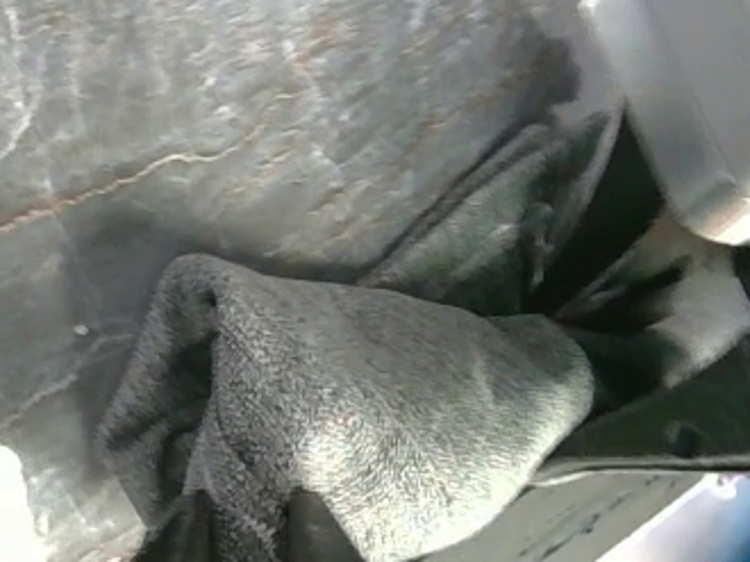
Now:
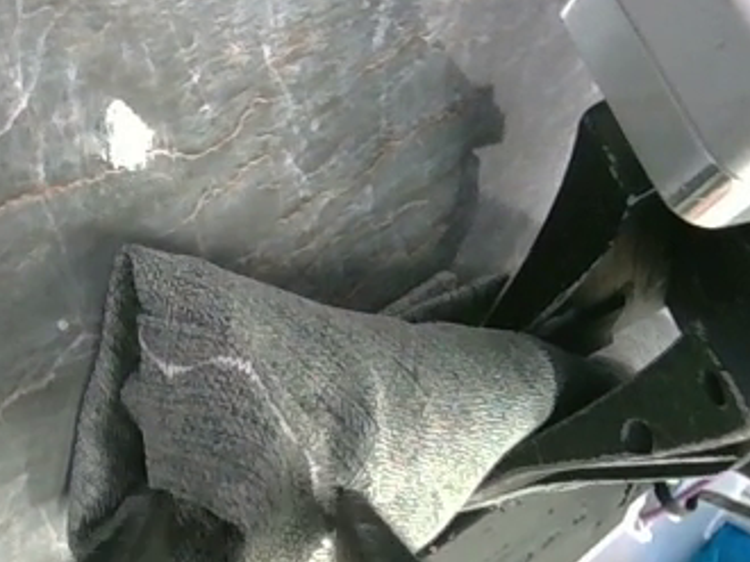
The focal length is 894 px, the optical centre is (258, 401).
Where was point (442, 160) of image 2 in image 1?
[492, 138]
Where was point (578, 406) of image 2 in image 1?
[622, 402]
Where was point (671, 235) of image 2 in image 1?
hidden
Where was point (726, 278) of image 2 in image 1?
out of view
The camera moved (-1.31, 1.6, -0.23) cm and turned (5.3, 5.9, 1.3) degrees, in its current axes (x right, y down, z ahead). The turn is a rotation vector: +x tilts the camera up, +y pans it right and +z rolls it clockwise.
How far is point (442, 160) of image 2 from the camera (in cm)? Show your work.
Same point in image 1: (492, 138)
Lens distortion: small
With the camera's turn undone = (492, 138) rotated by (-5.3, -5.9, -1.3) degrees = (387, 226)
Shift in y = 226 - 160 = 66 px
Pixels from centre = 226 - 401 = -175 px
Depth = (focal length × move down - pixels from centre × move ahead) / shift = (894 × 1.6 - (-175) × (-0.23)) / 66 = (1430.4 - 40.25) / 66 = 1390.15 / 66 = 21.1 cm
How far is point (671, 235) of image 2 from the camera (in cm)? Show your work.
Same point in image 1: hidden, so can't triangulate
Depth ≈ 19.2 cm
